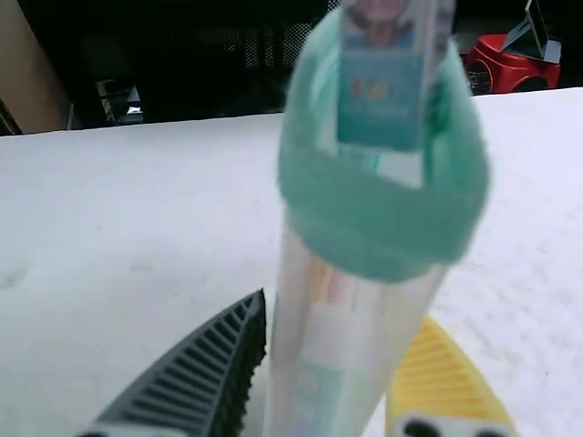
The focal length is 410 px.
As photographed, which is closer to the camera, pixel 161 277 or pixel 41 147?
pixel 161 277

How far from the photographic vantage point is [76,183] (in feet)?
1.253

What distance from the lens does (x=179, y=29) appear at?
52.5cm

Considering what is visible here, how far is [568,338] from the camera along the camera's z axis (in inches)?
11.03

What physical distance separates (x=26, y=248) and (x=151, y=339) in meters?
0.140

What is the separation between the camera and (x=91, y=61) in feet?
4.970

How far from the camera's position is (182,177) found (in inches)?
15.57

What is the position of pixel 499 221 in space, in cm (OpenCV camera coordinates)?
(18.4, 0.3, 36.5)

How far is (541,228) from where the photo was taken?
36.0 centimetres

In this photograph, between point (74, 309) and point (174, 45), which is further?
point (174, 45)

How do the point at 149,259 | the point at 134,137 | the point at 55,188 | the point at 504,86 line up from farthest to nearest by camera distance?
the point at 504,86, the point at 134,137, the point at 55,188, the point at 149,259

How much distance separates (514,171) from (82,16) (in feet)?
4.858

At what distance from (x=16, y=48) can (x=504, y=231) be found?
113.7 centimetres

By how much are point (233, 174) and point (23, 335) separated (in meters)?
0.215

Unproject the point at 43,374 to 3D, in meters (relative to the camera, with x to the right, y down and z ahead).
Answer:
(-0.151, 0.095, 0.250)

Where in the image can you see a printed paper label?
(383,74)

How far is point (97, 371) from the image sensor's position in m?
0.252

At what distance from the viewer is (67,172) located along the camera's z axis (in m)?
0.393
